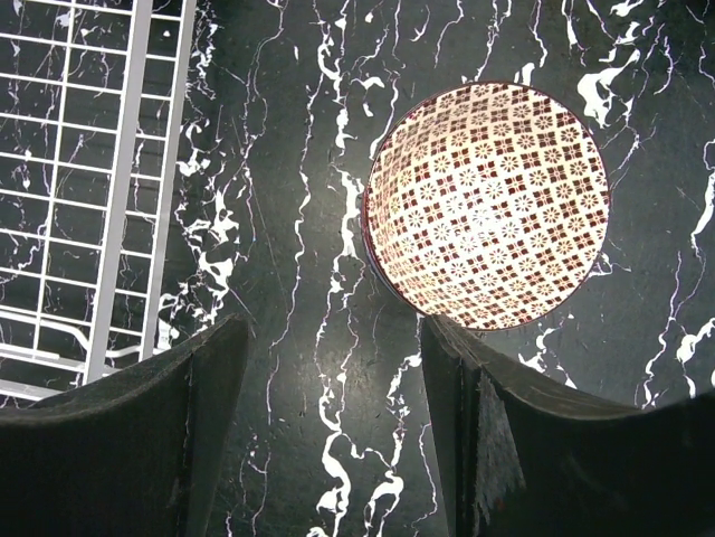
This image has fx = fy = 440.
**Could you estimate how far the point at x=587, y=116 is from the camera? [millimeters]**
313 mm

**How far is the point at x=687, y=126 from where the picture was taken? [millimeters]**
308 mm

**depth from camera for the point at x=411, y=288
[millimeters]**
214 mm

